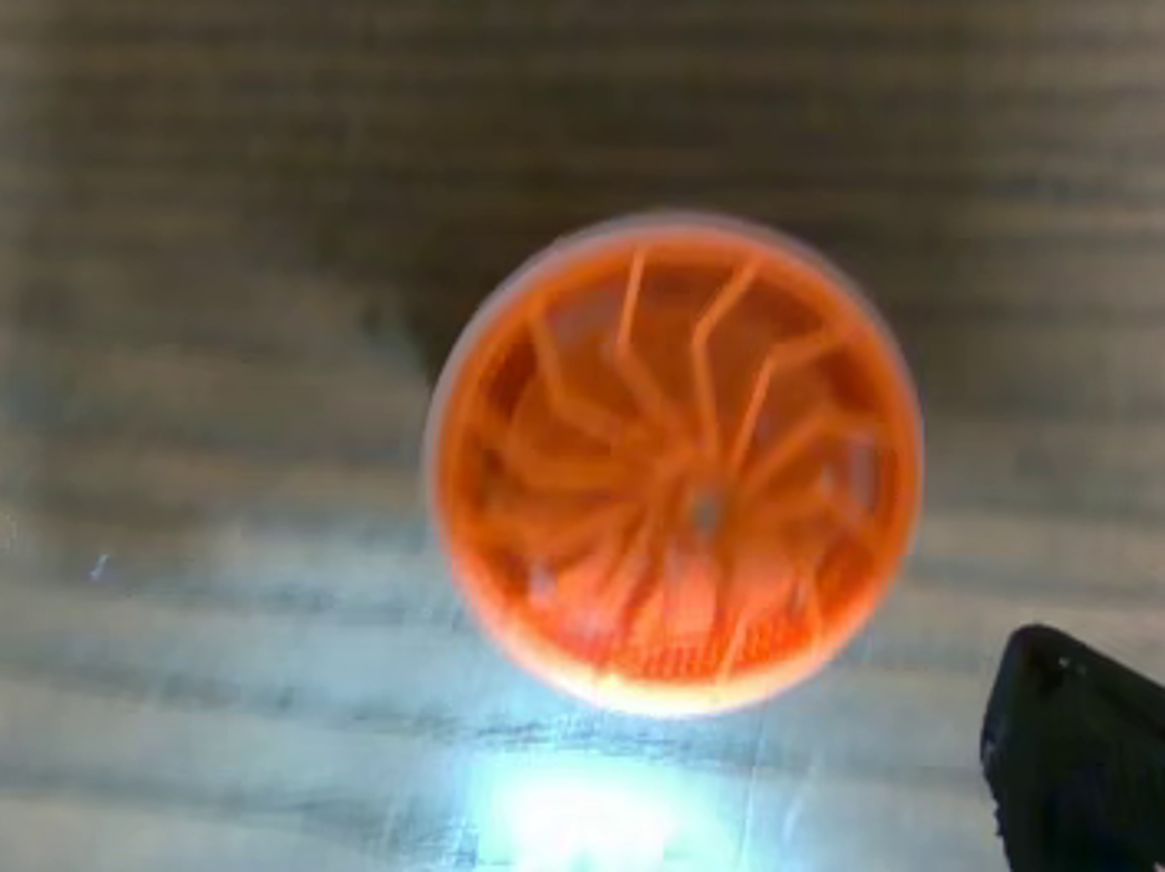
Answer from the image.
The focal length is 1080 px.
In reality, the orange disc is 5.0 cm wide.
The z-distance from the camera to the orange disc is 10.7 cm.
